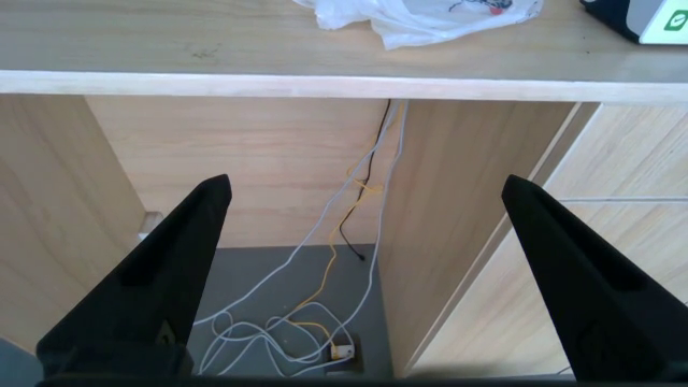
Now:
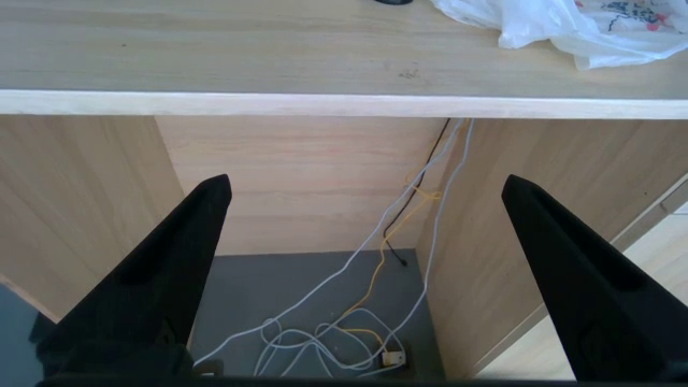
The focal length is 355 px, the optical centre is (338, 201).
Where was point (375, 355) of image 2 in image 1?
[322, 348]
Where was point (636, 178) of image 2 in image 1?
[510, 165]
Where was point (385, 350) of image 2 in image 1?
[332, 344]
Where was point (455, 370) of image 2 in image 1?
[400, 362]
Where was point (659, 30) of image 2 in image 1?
[498, 13]
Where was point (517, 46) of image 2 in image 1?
[335, 27]
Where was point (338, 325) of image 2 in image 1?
[289, 318]
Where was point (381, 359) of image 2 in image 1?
[329, 353]
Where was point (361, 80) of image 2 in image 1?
[153, 60]
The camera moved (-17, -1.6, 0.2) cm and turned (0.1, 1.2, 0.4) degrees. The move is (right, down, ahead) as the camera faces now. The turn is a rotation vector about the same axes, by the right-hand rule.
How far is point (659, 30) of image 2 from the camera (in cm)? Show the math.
Match in image 1: (498, 13)
Lens distortion: too large to triangulate
Depth ≈ 34.7 cm
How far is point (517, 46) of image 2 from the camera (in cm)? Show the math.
Match in image 1: (335, 27)
Lens distortion: small
Without the rotation = (335, 27) rotated by (-0.1, -1.2, -0.4) degrees = (326, 28)
Parallax in x = 326 − 517 = -191 px
Pixels from centre = 326 − 338 = -12 px
Depth = (focal length × move right − pixels from centre × move ahead) / parallax = (355 × (-17) − (-12) × 0.2) / (-191) = (-6035 − (-2.4)) / (-191) = -6032.6 / (-191) = 31.6 cm
